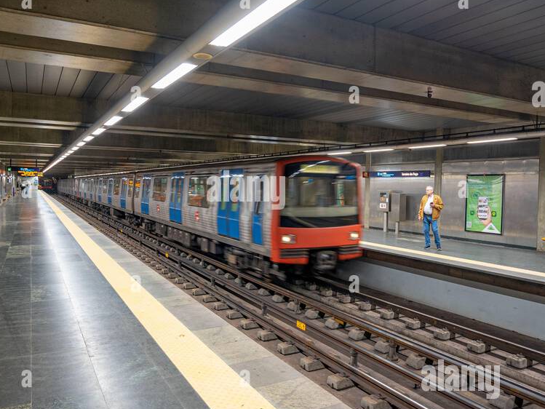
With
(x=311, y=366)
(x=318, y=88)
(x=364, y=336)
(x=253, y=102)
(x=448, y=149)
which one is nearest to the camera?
(x=311, y=366)

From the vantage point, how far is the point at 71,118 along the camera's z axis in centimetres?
951

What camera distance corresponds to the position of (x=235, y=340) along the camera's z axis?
192 inches

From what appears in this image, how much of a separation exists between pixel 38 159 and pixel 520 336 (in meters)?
32.6

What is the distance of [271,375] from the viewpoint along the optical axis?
3.99 metres

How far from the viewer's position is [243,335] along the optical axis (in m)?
5.07

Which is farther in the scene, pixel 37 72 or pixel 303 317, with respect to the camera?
pixel 37 72

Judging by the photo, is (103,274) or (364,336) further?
(103,274)

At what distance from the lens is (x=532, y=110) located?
8.12 metres

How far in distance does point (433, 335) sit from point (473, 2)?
3.91 meters

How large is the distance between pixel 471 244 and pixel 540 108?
6.89m

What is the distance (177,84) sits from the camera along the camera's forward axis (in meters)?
7.75

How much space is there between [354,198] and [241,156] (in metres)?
11.9

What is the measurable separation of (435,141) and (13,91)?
381 inches

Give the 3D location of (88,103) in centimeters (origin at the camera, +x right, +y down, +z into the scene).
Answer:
(-441, -238, 972)

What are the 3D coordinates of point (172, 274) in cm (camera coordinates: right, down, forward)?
(-208, 144, 831)

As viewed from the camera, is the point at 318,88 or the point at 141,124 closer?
the point at 318,88

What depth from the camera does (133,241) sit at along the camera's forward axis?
1338 centimetres

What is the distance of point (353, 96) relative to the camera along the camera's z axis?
7.05 metres

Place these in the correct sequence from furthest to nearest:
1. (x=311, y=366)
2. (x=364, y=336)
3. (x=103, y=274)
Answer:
(x=103, y=274)
(x=364, y=336)
(x=311, y=366)

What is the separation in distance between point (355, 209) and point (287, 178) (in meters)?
1.64

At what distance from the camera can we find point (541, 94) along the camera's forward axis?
7495 mm

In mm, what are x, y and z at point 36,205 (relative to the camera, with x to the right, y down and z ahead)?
(-18753, 139, 31590)
